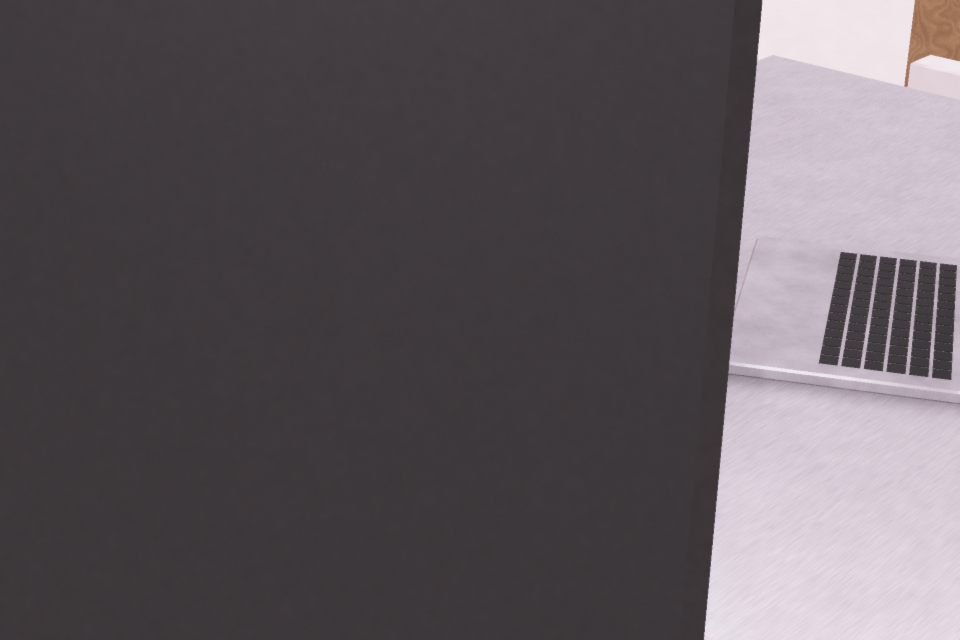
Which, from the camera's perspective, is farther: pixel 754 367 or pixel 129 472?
pixel 754 367

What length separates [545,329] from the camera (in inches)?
33.32

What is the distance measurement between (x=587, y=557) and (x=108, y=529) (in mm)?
356

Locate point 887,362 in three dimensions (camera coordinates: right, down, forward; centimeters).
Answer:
(34.9, 3.6, 166.6)

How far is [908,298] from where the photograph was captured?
5.883ft

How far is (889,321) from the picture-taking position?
174.6 cm

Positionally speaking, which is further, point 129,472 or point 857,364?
point 857,364

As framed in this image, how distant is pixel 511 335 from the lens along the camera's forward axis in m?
0.861

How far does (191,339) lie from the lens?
3.316 feet

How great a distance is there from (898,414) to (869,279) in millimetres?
258

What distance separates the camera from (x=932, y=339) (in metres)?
1.713

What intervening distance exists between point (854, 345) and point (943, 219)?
1.259 feet

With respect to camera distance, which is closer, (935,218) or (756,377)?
(756,377)

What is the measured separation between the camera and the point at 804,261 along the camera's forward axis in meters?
1.871

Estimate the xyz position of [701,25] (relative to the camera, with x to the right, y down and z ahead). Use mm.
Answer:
(85, -113, 746)

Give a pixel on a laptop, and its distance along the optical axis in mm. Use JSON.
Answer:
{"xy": [849, 319], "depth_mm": 1745}

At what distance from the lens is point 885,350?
1689 mm

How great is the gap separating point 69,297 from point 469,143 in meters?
0.324
